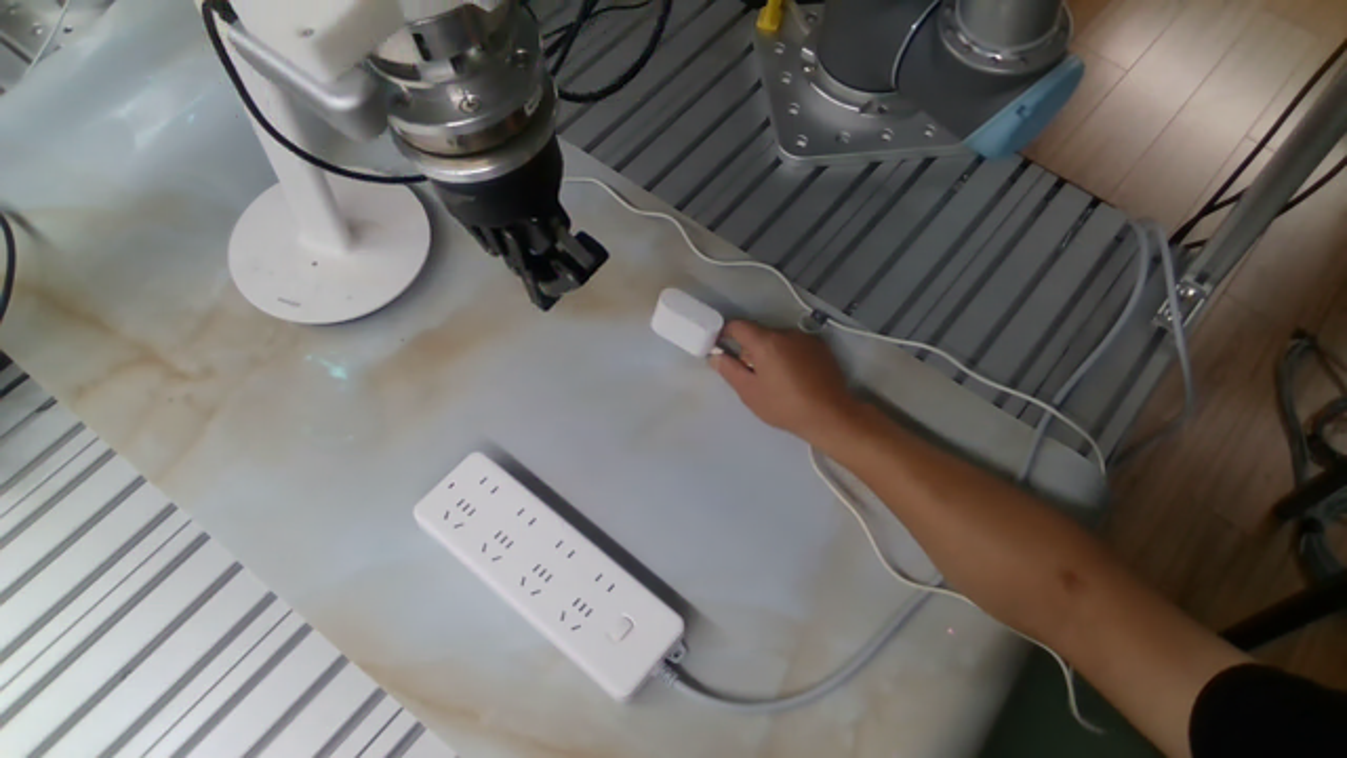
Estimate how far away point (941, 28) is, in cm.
85.3
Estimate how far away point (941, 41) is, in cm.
85.7
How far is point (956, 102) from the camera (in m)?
0.88
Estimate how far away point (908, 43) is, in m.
0.90
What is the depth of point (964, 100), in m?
0.88
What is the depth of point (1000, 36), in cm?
80.6
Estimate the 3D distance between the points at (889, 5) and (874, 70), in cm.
6.9
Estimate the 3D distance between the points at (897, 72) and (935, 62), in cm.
4.9
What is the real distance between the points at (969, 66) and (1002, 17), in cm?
5.8
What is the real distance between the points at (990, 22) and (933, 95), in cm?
11.2
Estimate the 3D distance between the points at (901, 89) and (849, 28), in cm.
7.9
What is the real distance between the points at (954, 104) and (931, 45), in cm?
5.8
